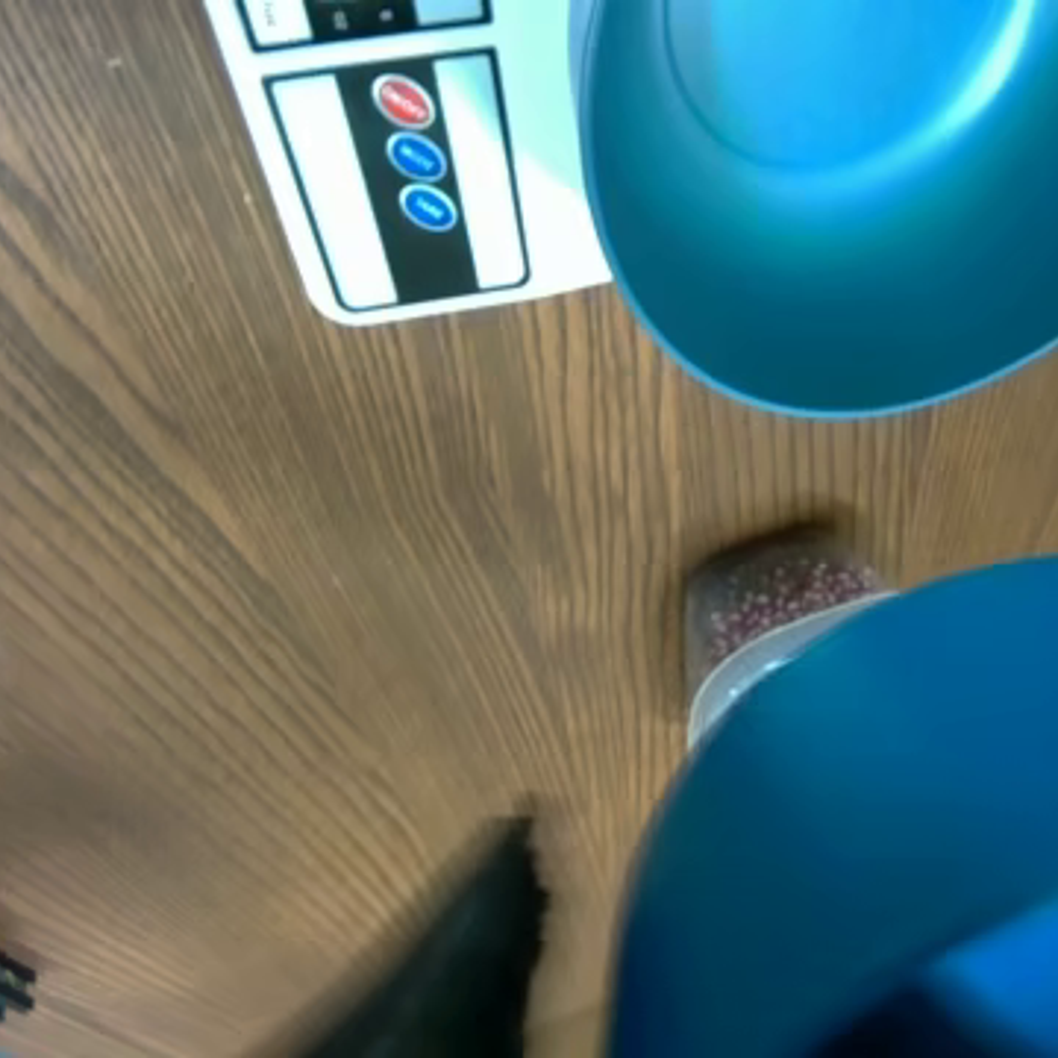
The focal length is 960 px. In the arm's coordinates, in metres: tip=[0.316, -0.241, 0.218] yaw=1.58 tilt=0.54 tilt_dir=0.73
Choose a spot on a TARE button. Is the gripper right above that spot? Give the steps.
TARE button: at (407, 104)
Going straight down, the gripper lands at: (341, 51)
Offset right in the picture ~ 0.012 m
Offset up in the picture ~ -0.014 m
Picture right, in the arm's axes = (cos(yaw), sin(yaw)) = (cos(1.58), sin(1.58)) = (-0.009, 1.000)
Picture up, in the arm's axes = (-sin(yaw), cos(yaw)) = (-1.000, -0.009)
Move = offset right * picture right + offset up * picture up = 0.012 * (-0.009, 1.000) + (-0.014) * (-1.000, -0.009) = (0.014, 0.012) m
New position = tip + move = (0.316, -0.241) + (0.014, 0.012) = (0.330, -0.229) m
Length of the move = sqrt(0.014**2 + 0.012**2) = 0.018 m
Lined up (within 0.02 m)? 0.018 < 0.02, so yes
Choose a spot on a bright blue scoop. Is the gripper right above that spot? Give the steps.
Bright blue scoop: at (894, 174)
Going straight down, the gripper lands at: (341, 51)
Offset right in the picture ~ 0.139 m
Offset up in the picture ~ -0.041 m
Picture right, in the arm's axes = (cos(yaw), sin(yaw)) = (cos(1.58), sin(1.58)) = (-0.009, 1.000)
Picture up, in the arm's axes = (-sin(yaw), cos(yaw)) = (-1.000, -0.009)
Move = offset right * picture right + offset up * picture up = 0.139 * (-0.009, 1.000) + (-0.041) * (-1.000, -0.009) = (0.040, 0.139) m
New position = tip + move = (0.316, -0.241) + (0.040, 0.139) = (0.356, -0.102) m
Length of the move = sqrt(0.040**2 + 0.139**2) = 0.145 m
Lined up (within 0.02 m)? 0.145 >= 0.02, so no
